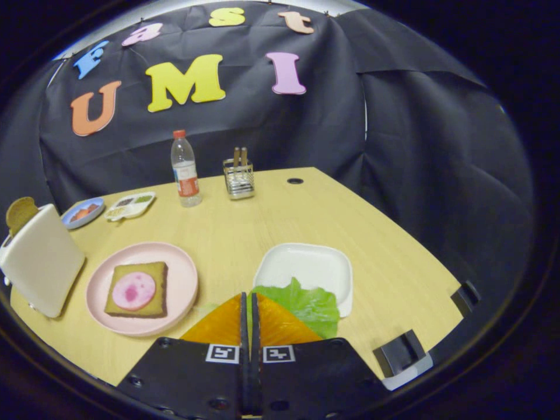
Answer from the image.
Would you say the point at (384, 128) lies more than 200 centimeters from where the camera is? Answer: No.
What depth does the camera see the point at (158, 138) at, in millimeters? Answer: 645 millimeters.
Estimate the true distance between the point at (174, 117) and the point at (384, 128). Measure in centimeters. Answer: 96.9 centimeters.
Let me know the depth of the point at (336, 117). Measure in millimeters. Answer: 805 millimeters.
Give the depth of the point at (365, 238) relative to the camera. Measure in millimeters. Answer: 352 millimeters.
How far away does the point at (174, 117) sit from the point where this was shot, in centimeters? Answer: 62.9 centimeters.
